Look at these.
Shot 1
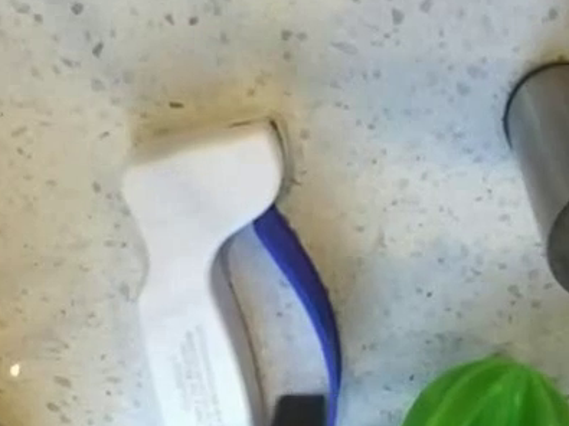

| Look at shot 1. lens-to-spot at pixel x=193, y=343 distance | 32.3 centimetres. |
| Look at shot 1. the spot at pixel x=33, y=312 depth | 34.4 centimetres. |
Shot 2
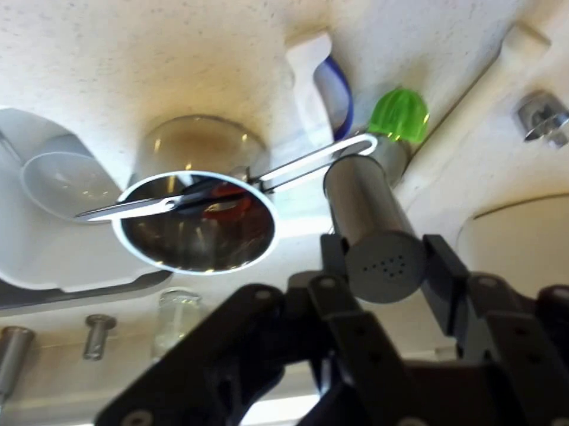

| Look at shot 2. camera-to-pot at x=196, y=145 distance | 44.4 centimetres. |
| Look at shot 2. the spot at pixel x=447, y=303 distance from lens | 13.4 centimetres. |
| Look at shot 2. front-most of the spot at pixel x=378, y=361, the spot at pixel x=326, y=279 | The spot at pixel x=378, y=361. |
